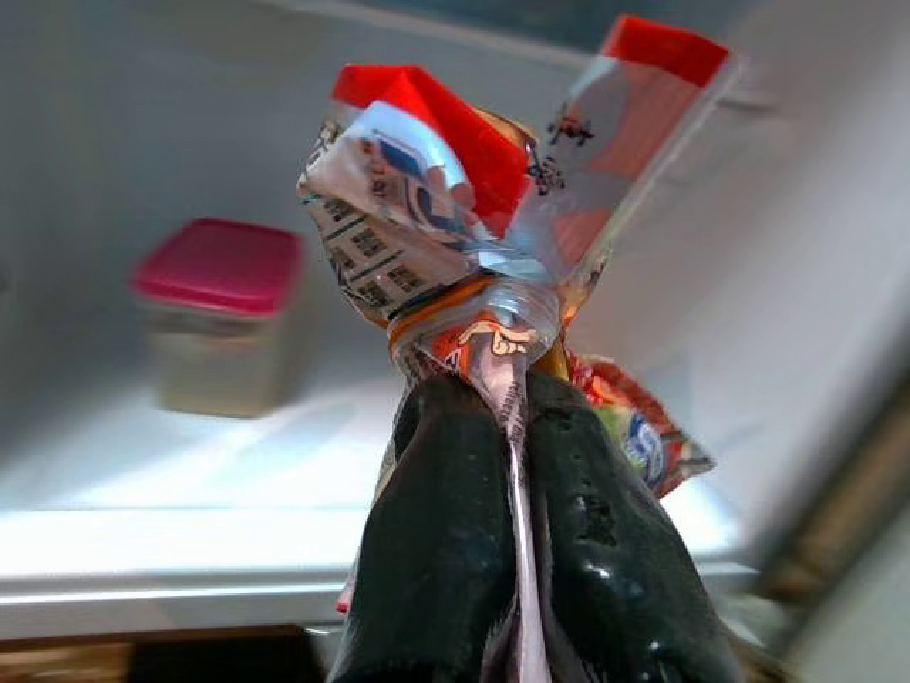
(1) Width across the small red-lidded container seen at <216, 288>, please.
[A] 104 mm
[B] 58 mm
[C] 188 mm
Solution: [B] 58 mm
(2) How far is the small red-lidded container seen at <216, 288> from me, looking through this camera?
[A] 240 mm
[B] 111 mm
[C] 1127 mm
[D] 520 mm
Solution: [A] 240 mm
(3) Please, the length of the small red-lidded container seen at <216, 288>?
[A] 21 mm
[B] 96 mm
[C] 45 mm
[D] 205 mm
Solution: [B] 96 mm
